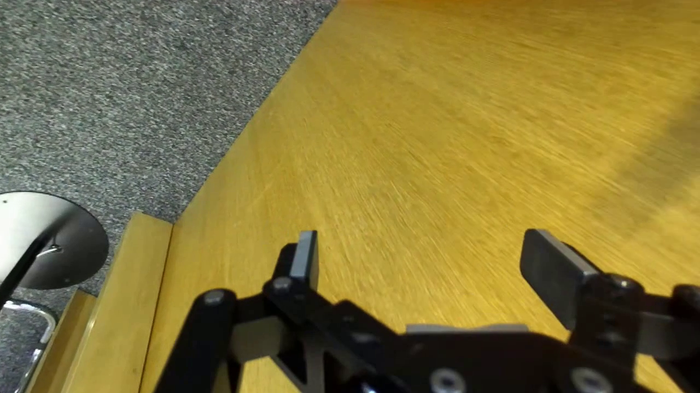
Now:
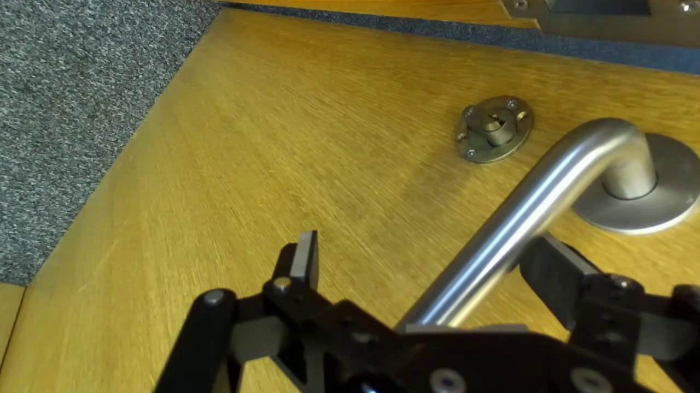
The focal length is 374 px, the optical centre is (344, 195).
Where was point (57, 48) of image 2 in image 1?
[208, 7]
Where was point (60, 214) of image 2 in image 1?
[202, 161]
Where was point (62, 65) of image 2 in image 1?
[211, 23]
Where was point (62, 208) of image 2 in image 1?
[203, 156]
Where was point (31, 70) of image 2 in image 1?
[187, 28]
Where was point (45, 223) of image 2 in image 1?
[190, 169]
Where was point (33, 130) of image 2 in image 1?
[185, 84]
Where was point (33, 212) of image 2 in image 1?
[181, 158]
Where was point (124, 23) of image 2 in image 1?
out of view
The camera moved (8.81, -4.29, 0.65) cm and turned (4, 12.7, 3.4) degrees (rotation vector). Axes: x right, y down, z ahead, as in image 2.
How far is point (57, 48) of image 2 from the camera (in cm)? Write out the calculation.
Match in image 1: (208, 7)
Lens distortion: small
Corrected for the turn = (208, 7) rotated by (-4, -12.7, -3.4) degrees = (99, 31)
Parallax in x = 99 - 57 = 42 px
Pixels from centre = 99 - 344 = -245 px
Depth = (focal length * move right - pixels from centre * move ahead) / parallax = (374 * 8.81 - (-245) * 0.65) / 42 = (3294.94 - (-159.25)) / 42 = 3454.19 / 42 = 82.2 cm
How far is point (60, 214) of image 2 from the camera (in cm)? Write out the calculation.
Match in image 1: (202, 161)
Lens distortion: small
Corrected for the turn = (202, 161) rotated by (-4, -12.7, -3.4) degrees = (96, 197)
Parallax in x = 96 - 60 = 36 px
Pixels from centre = 96 - 344 = -248 px
Depth = (focal length * move right - pixels from centre * move ahead) / parallax = (374 * 8.81 - (-248) * 0.65) / 36 = (3294.94 - (-161.2)) / 36 = 3456.14 / 36 = 96.0 cm
